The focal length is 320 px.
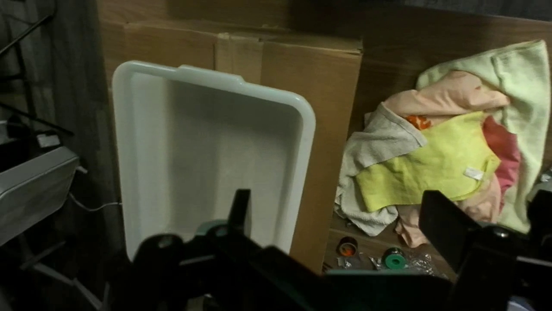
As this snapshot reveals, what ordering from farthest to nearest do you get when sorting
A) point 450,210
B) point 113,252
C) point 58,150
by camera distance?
point 113,252 → point 58,150 → point 450,210

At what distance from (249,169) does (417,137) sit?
0.34 metres

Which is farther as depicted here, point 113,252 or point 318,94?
point 113,252

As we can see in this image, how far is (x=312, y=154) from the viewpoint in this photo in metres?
0.48

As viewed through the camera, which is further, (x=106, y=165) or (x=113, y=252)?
(x=113, y=252)

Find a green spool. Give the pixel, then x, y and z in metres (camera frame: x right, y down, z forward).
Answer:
(394, 259), at (0.295, 0.258, 0.796)

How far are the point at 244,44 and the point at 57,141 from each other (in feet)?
6.47

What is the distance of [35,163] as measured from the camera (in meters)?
1.75

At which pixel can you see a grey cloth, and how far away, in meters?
(384, 138), 0.656 meters

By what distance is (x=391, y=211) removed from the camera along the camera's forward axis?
757mm

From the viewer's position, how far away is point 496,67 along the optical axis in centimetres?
60.2

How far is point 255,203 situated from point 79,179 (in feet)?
6.41

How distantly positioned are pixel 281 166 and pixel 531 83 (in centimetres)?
50.4

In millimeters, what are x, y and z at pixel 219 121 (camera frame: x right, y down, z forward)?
(-91, -56, 497)

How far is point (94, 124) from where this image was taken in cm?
185.0

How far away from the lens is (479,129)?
63.3cm

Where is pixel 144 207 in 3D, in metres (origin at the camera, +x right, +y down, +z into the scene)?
(-0.224, 0.086, 0.535)

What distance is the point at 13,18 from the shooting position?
5.536 ft

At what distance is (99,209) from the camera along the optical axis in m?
2.12

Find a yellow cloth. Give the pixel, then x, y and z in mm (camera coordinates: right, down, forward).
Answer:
[431,168], at (312, 22, 639)
